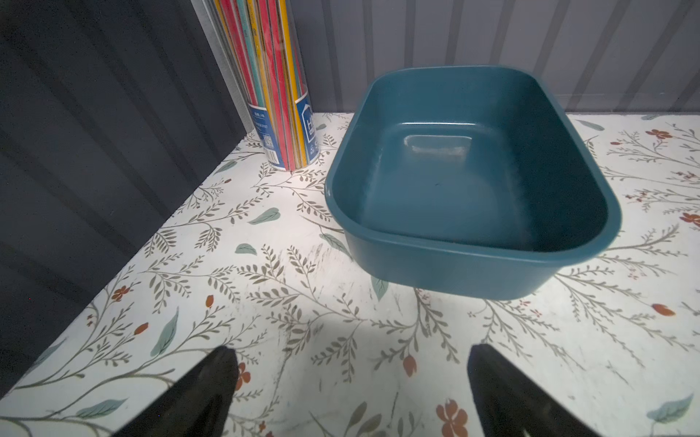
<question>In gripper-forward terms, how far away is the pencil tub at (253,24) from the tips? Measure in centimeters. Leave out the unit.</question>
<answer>18.5</answer>
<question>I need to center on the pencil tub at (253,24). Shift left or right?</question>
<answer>left</answer>
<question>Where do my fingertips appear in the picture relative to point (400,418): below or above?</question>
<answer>above</answer>
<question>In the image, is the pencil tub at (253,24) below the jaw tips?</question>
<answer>no</answer>
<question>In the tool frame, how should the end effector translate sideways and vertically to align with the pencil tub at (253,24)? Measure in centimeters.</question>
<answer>left: 7.9 / up: 13.0</answer>
